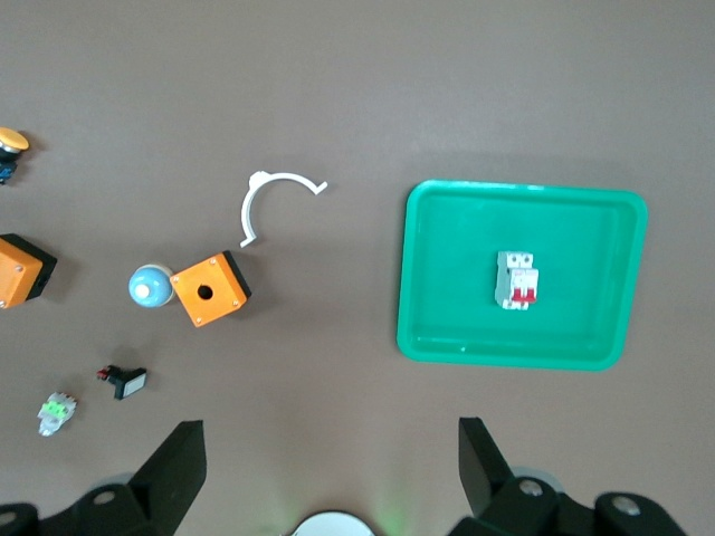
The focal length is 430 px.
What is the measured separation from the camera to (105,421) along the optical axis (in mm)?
701

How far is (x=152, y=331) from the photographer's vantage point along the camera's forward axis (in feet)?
2.187

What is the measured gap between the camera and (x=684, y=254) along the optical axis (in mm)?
623

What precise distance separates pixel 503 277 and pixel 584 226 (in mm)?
144

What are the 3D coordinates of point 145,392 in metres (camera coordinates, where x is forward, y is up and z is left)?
(0.689, -0.197, 0.344)

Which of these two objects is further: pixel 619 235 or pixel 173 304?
pixel 173 304

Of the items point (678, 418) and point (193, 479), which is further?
point (678, 418)

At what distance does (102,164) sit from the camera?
61.5cm

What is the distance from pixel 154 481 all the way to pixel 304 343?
0.555m

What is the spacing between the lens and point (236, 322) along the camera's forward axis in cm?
66.1

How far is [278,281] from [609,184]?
0.494 metres

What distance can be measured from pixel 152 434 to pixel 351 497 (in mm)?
345

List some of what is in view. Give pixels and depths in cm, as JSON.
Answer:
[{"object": "circuit breaker", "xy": [516, 279], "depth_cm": 57.1}]

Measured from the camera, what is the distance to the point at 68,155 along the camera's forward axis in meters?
0.613

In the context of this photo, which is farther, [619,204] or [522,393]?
[522,393]

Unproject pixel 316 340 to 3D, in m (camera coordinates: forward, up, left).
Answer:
(0.664, -0.108, 0.066)

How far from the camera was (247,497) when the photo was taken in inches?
28.56

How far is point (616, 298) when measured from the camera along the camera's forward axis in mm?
619
